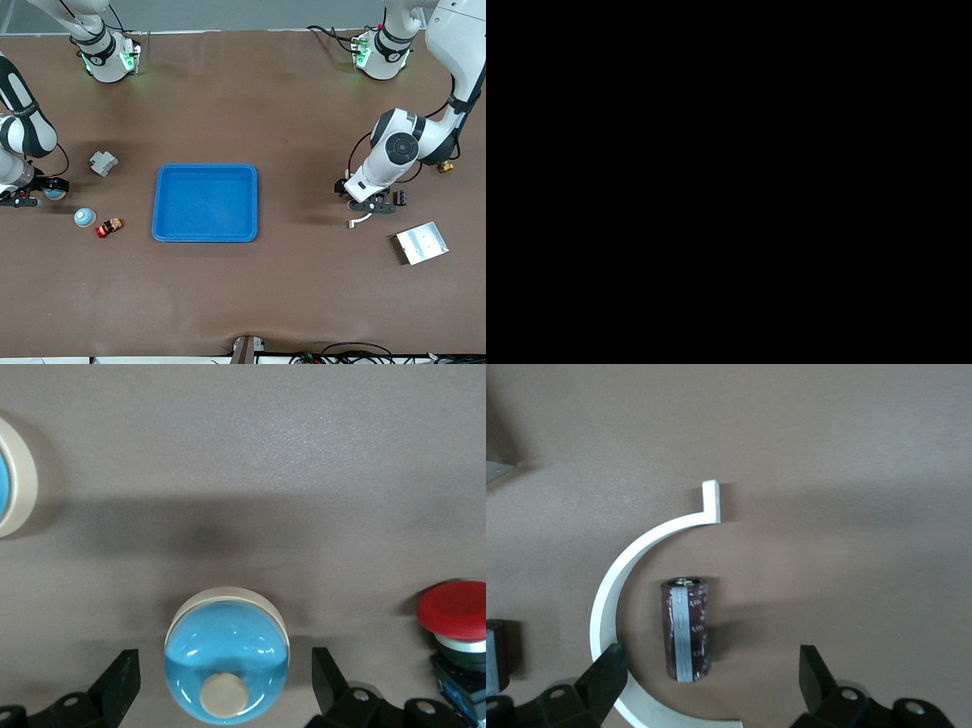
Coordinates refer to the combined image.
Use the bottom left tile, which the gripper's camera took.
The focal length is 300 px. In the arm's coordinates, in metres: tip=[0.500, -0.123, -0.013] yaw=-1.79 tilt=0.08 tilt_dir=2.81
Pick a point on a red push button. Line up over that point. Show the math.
Red push button: at (456, 614)
Spot straight below the gripper: (225, 654)
Offset right in the image ~ 0.105 m
Offset up in the image ~ 0.034 m
Image right, in the arm's axes = (cos(yaw), sin(yaw)) = (cos(-1.79), sin(-1.79)) = (-0.217, -0.976)
Image up, in the arm's axes = (-sin(yaw), cos(yaw)) = (0.976, -0.217)
Move = offset right * image right + offset up * image up = 0.105 * (-0.217, -0.976) + 0.034 * (0.976, -0.217) = (0.010, -0.110) m
Target = tip + move = (0.500, -0.123) + (0.010, -0.110) = (0.510, -0.233) m
Length of the move = sqrt(0.010**2 + (-0.110)**2) = 0.110 m
Already lined up (within 0.02 m)? 0.110 >= 0.02, so no
